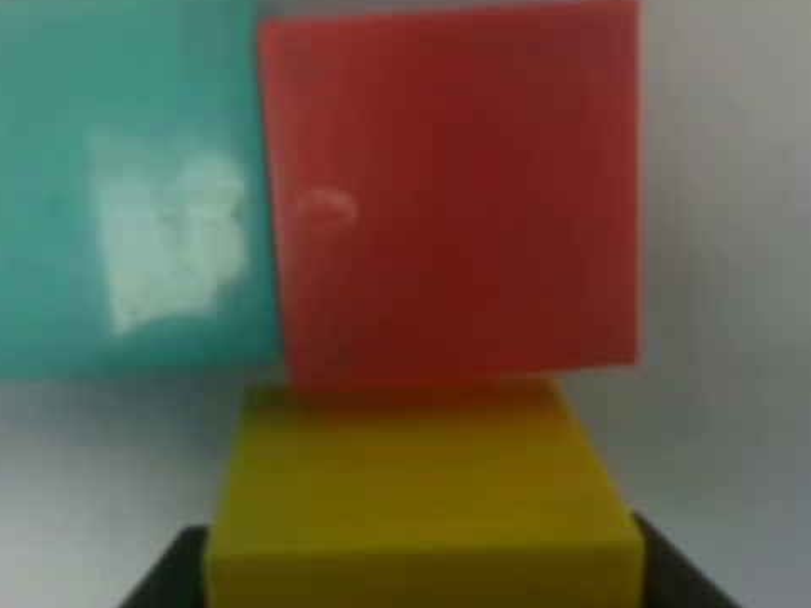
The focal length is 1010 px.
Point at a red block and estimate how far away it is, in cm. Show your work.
Pixel: (450, 187)
Endpoints: (446, 11), (474, 380)
Apparent size = sqrt((474 - 446)**2 + (380 - 11)**2) = 370 px
Actual size ~ 3.9 cm
Depth = focal length * actual size / apparent size = 1010 * 3.9 / 370 = 10.6 cm
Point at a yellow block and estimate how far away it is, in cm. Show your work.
Pixel: (424, 556)
Endpoints: (206, 549), (643, 549)
Apparent size = 643 - 206 = 437 px
Actual size ~ 4.2 cm
Depth = focal length * actual size / apparent size = 1010 * 4.2 / 437 = 9.7 cm
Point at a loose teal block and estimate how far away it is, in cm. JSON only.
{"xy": [81, 177], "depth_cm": 10.9}
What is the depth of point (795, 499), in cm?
15.2
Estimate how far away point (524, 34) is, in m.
0.102
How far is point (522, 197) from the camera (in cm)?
10.6
